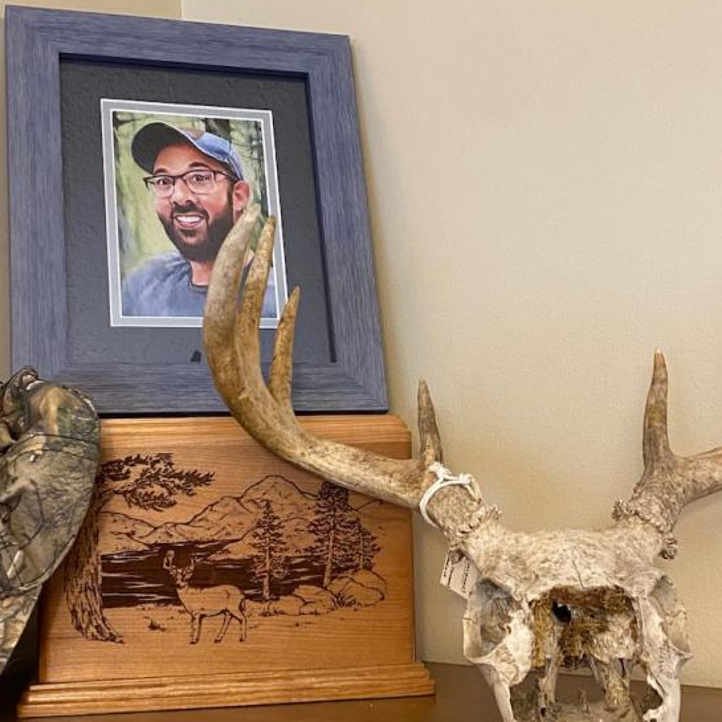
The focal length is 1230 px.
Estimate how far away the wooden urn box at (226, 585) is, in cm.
103.5
